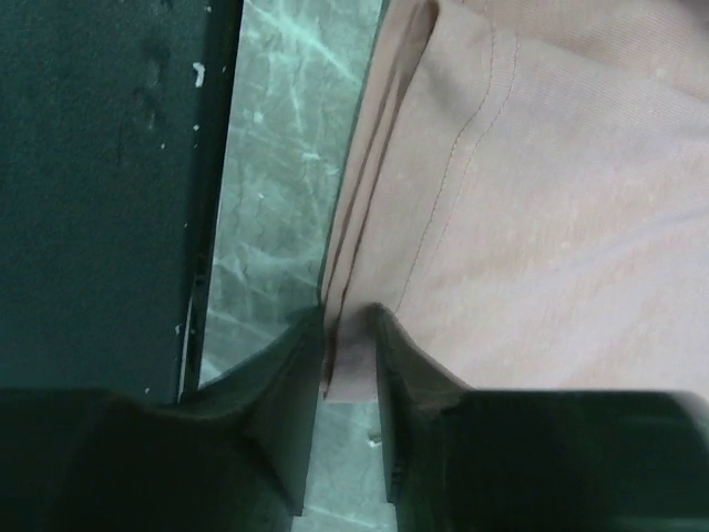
The image puts the spot at pixel (194, 169) at a depth of 4.8 inches.
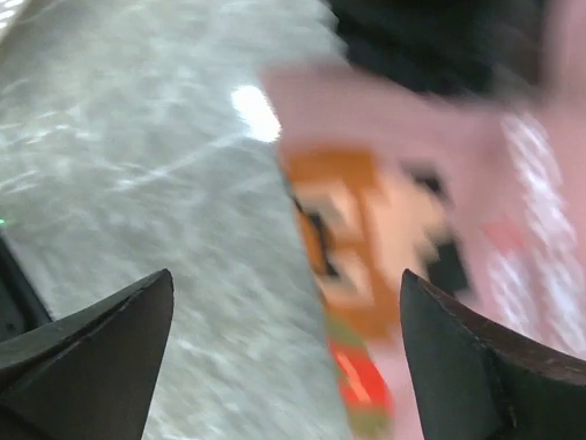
The image puts the spot at pixel (458, 110) at a depth of 8.1 inches.
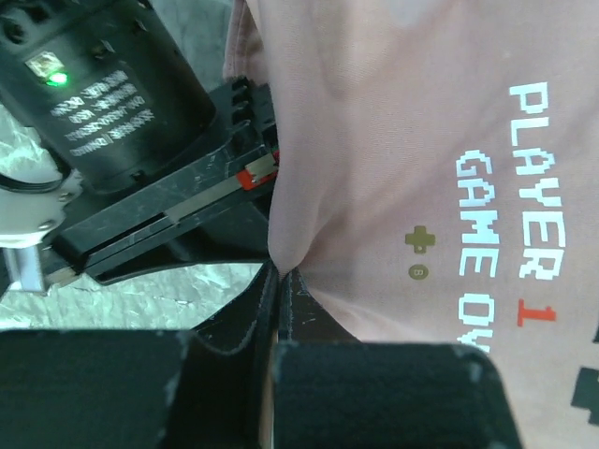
The image puts the spot at pixel (572, 303) at a depth of 5.9 inches.
